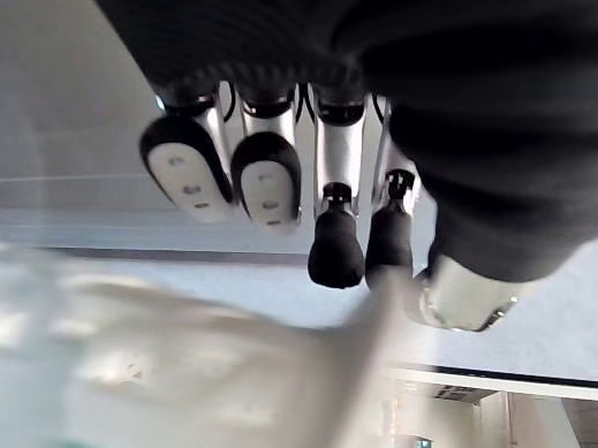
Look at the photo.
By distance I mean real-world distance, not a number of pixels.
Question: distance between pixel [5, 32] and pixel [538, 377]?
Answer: 0.501 m

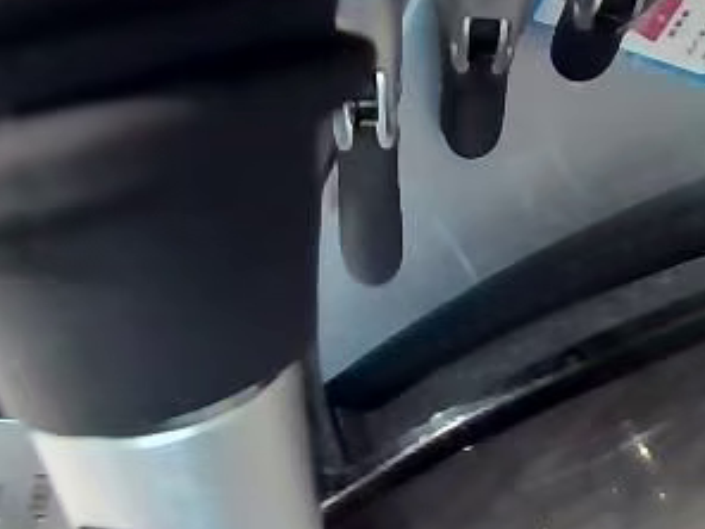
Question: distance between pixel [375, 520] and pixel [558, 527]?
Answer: 0.096 m

